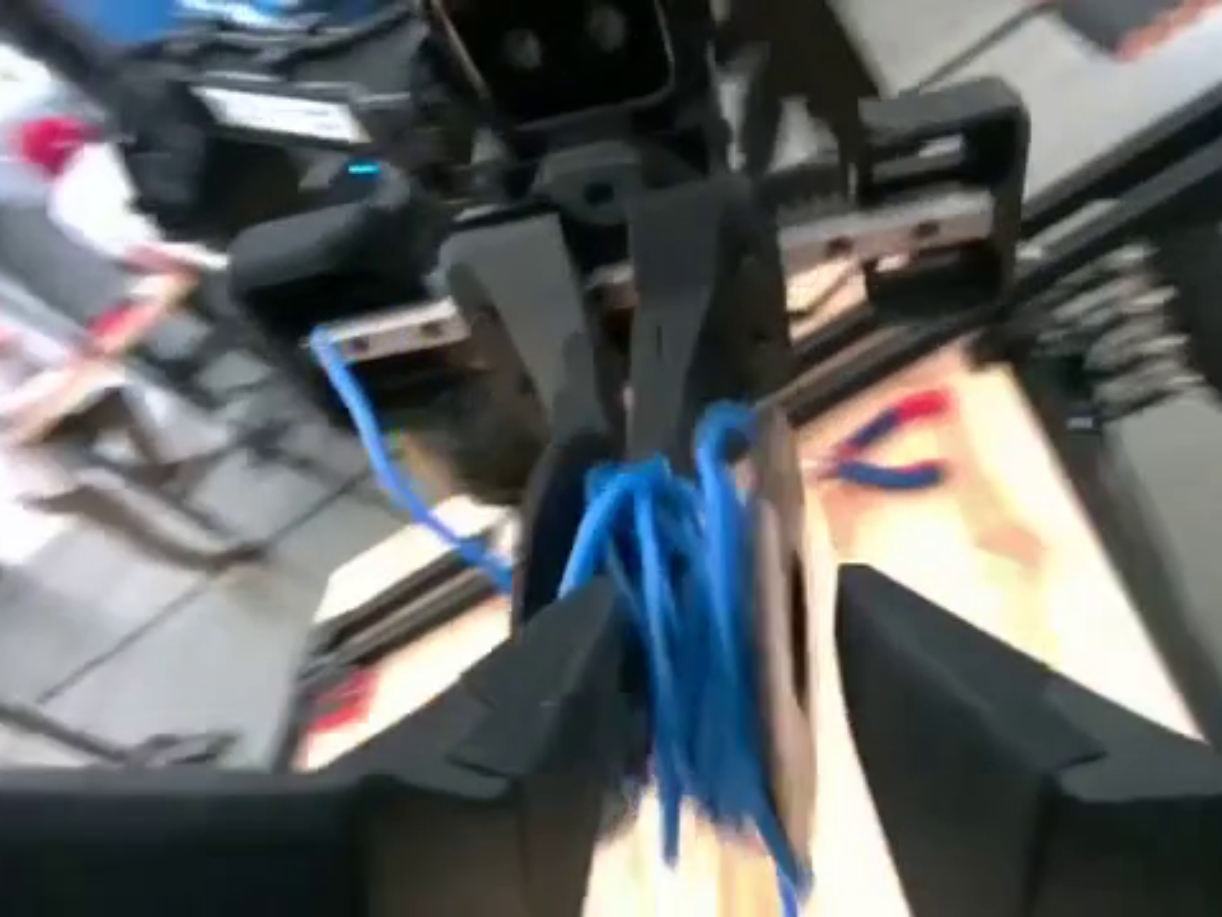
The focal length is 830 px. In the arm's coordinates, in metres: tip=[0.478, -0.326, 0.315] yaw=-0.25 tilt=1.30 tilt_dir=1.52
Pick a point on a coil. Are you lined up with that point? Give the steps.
Coil: pixel (681, 612)
Spot straight below the gripper: below the picture
Offset right in the picture ≈ -0.004 m
Offset up in the picture ≈ -0.003 m
Picture right, in the arm's axes = (cos(yaw), sin(yaw)) = (cos(-0.25), sin(-0.25)) = (0.969, -0.247)
Picture up, in the arm's axes = (-sin(yaw), cos(yaw)) = (0.247, 0.969)
Move = offset right × picture right + offset up × picture up = -0.004 × (0.969, -0.247) + (-0.003) × (0.247, 0.969) = (-0.005, -0.002) m
Target = tip + move = (0.478, -0.326) + (-0.005, -0.002) = (0.473, -0.328) m
Length of the move = √((-0.005)² + (-0.002)²) = 0.005 m
Lined up (within 0.02 m)? 0.005 < 0.02, so yes
